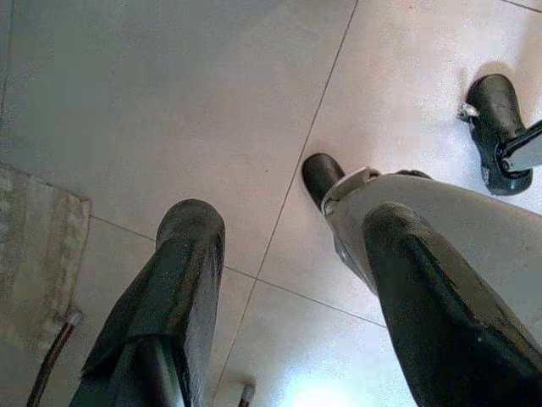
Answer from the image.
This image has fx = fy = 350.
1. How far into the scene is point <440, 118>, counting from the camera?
around 21.9 inches
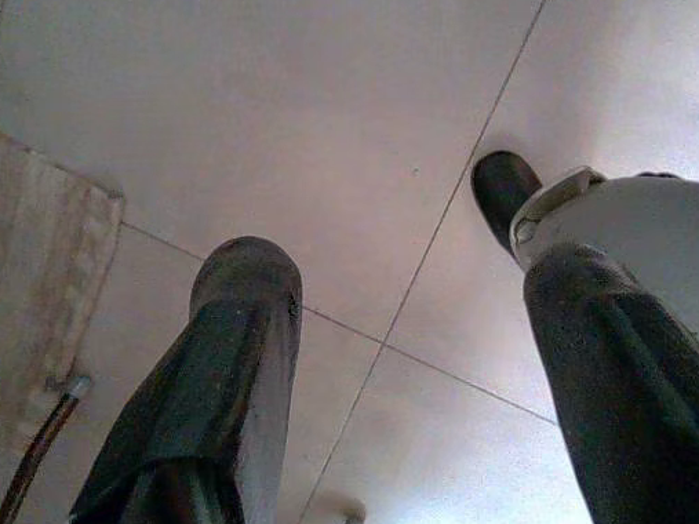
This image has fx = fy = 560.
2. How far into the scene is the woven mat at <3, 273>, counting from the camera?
around 29.1 inches
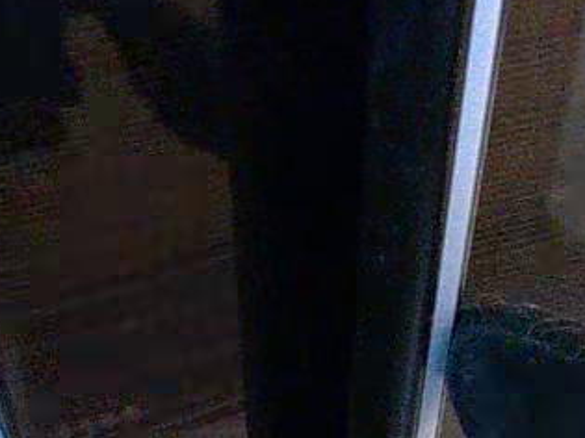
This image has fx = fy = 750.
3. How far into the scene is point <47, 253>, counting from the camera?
around 3.9 inches
